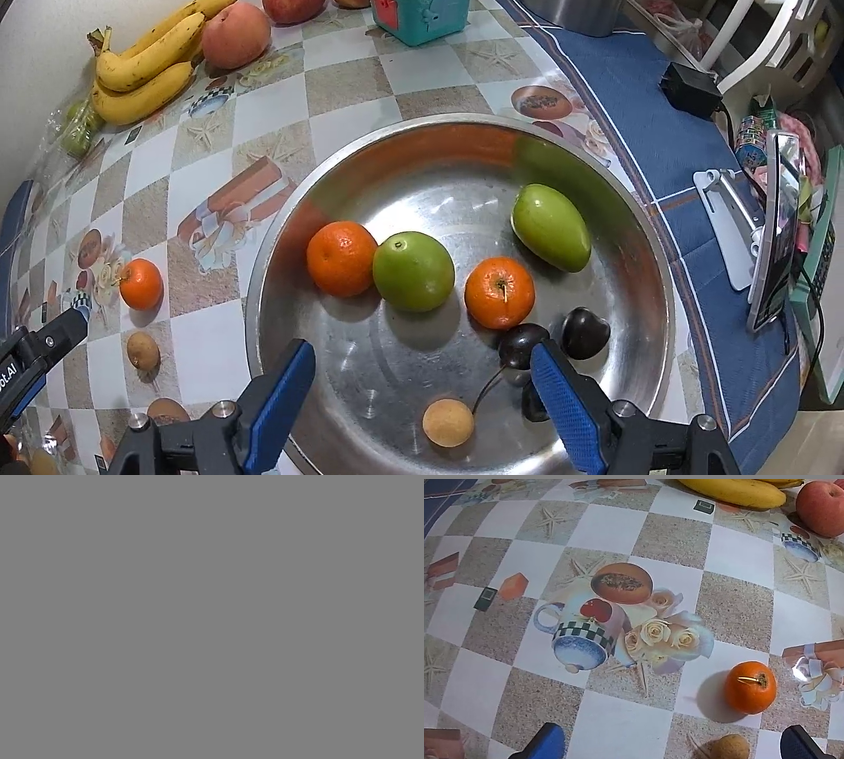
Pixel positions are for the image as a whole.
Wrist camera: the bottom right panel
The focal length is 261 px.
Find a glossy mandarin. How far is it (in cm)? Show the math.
Position in the image: (750, 687)
Endpoints: (750, 661), (750, 714)
Size in the image = 714 - 661 = 53 px
Actual size: about 3.5 cm
Distance = focal length * actual size / size in the image = 261 * 3.5 / 53 = 17.2 cm
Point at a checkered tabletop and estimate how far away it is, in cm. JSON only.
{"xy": [607, 527], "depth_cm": 22.8}
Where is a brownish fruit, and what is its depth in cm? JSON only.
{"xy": [730, 753], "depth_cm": 15.0}
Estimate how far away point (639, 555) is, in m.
0.219
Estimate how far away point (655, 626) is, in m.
0.199
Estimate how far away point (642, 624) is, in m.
0.198
